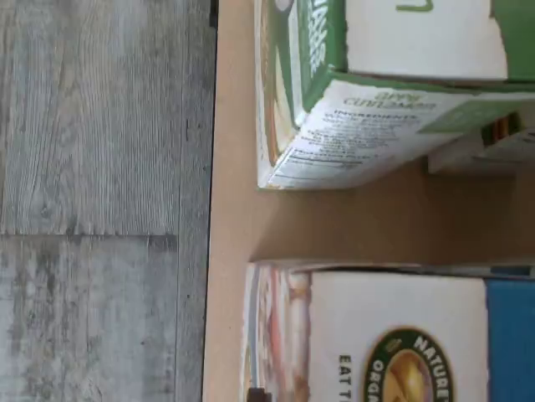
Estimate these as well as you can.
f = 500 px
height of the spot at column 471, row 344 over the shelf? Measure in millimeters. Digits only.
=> 205
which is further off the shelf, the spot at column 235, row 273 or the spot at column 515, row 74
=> spot at column 515, row 74
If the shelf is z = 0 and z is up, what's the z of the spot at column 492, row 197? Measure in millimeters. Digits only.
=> 0
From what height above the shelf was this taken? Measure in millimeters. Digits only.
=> 320
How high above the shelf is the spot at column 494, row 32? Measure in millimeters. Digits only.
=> 201
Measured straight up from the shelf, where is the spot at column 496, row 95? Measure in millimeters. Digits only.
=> 195
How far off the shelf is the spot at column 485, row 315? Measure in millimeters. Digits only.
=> 205
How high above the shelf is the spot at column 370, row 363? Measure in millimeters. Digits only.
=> 205
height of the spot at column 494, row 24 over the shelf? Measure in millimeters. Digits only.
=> 201
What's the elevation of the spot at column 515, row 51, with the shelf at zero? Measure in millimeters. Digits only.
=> 201
